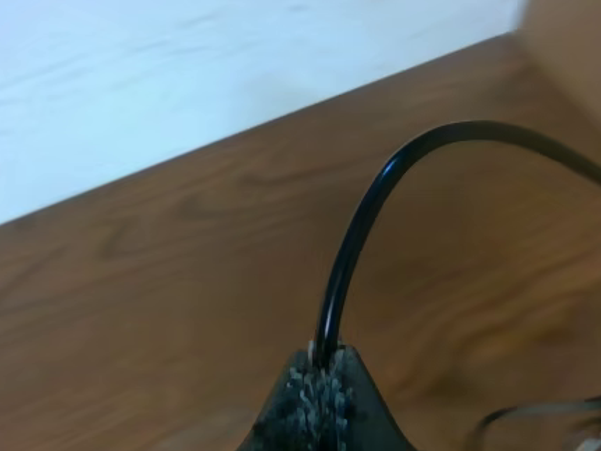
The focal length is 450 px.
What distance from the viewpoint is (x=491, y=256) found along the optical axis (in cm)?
43.3

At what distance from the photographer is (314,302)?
16.99 inches

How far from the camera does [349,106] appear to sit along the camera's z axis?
559mm

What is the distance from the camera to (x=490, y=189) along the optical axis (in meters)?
0.472

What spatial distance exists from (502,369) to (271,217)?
0.874 ft

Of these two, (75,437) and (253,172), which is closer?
(75,437)

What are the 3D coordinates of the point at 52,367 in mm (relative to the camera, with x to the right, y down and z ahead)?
(-235, 135, 430)

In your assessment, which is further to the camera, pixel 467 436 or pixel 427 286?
pixel 427 286

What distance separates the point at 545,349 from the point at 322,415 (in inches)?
15.03

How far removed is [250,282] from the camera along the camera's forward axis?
45.1 cm

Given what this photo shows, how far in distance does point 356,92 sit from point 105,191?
327 millimetres

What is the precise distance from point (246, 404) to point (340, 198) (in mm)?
227

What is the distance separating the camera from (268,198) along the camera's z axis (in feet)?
1.644

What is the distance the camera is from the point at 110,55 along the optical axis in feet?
1.368

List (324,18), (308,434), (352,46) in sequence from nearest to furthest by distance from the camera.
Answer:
(308,434) → (324,18) → (352,46)

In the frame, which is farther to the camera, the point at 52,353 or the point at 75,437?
the point at 52,353

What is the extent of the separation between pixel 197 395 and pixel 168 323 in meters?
0.078

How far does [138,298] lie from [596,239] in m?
0.453

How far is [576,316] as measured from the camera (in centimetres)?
39.1

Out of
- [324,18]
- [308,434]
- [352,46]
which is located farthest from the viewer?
[352,46]

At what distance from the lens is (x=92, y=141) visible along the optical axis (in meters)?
0.480

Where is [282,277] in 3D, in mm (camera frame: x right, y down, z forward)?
(-18, 51, 450)

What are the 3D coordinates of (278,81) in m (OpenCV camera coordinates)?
(-0.025, -0.162, 0.514)
